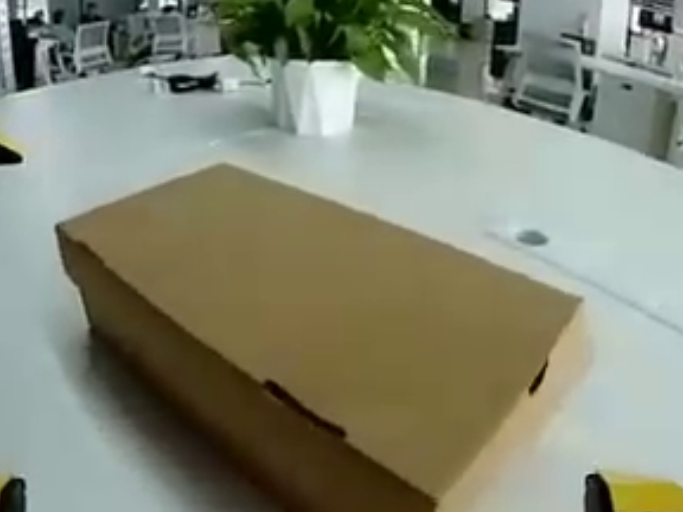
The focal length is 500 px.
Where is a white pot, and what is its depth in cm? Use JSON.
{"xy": [314, 93], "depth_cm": 76.9}
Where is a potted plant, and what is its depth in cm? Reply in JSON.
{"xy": [318, 17], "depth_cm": 68.6}
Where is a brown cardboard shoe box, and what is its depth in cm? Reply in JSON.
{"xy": [366, 366], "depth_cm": 19.8}
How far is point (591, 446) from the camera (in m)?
0.259
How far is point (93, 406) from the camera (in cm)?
29.5
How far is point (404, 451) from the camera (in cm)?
16.1
